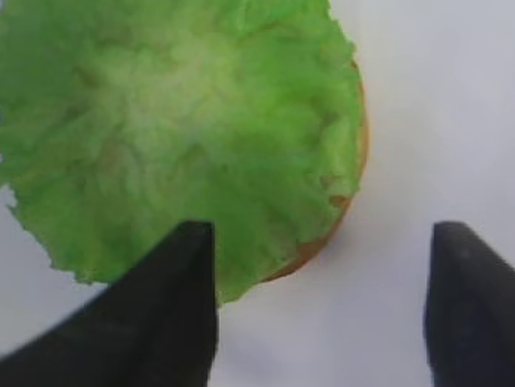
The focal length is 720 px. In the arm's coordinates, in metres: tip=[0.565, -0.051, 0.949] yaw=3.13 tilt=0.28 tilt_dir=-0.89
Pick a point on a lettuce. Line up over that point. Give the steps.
Lettuce: pixel (169, 80)
Spot straight below the gripper: (381, 149)
Gap right in the picture: about -0.062 m
Gap up in the picture: about 0.022 m
Picture right, in the arm's axes = (cos(yaw), sin(yaw)) = (cos(3.13), sin(3.13)) = (-1.000, 0.012)
Picture up, in the arm's axes = (-sin(yaw), cos(yaw)) = (-0.012, -1.000)
Move = gap right * picture right + gap up * picture up = -0.062 * (-1.000, 0.012) + 0.022 * (-0.012, -1.000) = (0.062, -0.023) m
Goal = tip + move = (0.565, -0.051) + (0.062, -0.023) = (0.627, -0.074) m
Distance to move = sqrt(0.062^2 + (-0.023)^2) = 0.066 m
Already lined up (within 0.02 m)? 0.066 >= 0.02, so no
